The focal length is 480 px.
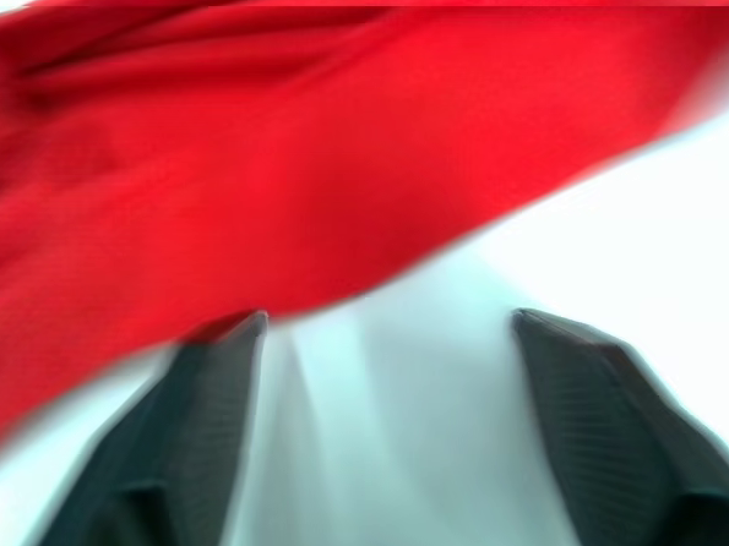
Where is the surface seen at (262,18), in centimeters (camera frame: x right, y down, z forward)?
(-3.1, -7.8, 14.8)

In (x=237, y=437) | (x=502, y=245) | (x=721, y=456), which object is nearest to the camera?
(x=721, y=456)

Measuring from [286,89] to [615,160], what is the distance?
96mm

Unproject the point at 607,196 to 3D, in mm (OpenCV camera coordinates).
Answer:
(60, -19, 118)

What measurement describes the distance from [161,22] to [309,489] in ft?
0.497

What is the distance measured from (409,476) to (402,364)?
0.024 metres

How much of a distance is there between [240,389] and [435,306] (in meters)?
0.050

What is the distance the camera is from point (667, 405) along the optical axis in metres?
0.065

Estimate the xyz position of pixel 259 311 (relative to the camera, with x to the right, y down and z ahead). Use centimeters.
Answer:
(-2.4, 0.9, 11.1)

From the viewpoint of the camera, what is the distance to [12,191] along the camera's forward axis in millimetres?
158

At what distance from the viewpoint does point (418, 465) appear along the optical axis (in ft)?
0.326

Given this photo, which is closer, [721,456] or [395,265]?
[721,456]

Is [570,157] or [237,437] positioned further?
[570,157]

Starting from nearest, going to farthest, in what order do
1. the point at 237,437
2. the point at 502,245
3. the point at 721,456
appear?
1. the point at 721,456
2. the point at 237,437
3. the point at 502,245

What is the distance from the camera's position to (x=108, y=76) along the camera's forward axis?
167 mm

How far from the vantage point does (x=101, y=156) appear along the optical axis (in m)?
0.161

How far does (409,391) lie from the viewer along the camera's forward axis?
0.351ft

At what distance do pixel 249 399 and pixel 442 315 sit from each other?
1.89 inches

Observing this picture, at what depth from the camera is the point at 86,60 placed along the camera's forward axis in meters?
0.169

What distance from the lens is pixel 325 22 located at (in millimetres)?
146

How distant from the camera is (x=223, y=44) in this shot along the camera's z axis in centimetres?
15.2

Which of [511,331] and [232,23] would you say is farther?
[232,23]

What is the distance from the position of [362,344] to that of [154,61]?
121 millimetres
